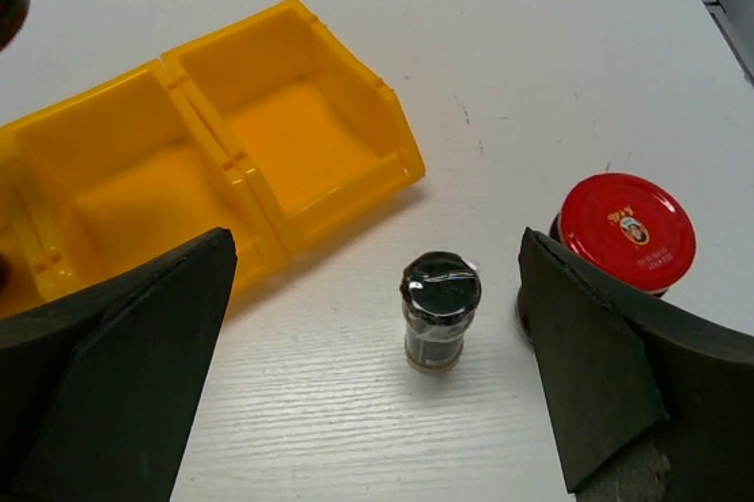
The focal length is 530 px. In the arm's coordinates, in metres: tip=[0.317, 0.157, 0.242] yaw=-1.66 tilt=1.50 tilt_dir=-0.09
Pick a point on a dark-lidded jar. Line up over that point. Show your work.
Dark-lidded jar: pixel (440, 307)
Spot straight below the gripper: (394, 417)
Offset right in the picture ≈ 0.026 m
Offset up in the picture ≈ 0.031 m
Picture right, in the arm's axes = (cos(yaw), sin(yaw)) = (cos(-1.66), sin(-1.66)) = (-0.089, -0.996)
Picture up, in the arm's axes = (-sin(yaw), cos(yaw)) = (0.996, -0.089)
Move = offset right × picture right + offset up × picture up = 0.026 × (-0.089, -0.996) + 0.031 × (0.996, -0.089) = (0.029, -0.029) m
Target = tip + move = (0.317, 0.157) + (0.029, -0.029) = (0.346, 0.128) m
Distance to move = √(0.029² + (-0.029)²) = 0.041 m
Lined up before the move (within 0.02 m)? 0.041 ≥ 0.02, so no
